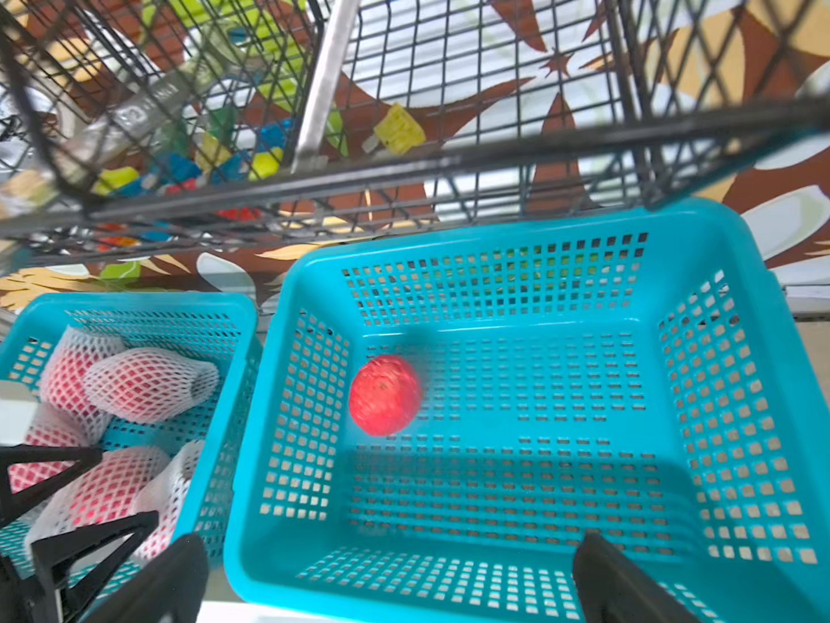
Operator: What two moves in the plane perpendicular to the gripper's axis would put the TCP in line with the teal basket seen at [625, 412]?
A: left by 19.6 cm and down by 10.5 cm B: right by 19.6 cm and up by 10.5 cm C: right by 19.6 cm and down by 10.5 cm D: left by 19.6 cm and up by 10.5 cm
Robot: C
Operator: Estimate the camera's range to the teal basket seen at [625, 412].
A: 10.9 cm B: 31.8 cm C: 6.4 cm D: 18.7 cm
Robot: B
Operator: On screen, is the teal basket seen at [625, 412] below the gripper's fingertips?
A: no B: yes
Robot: A
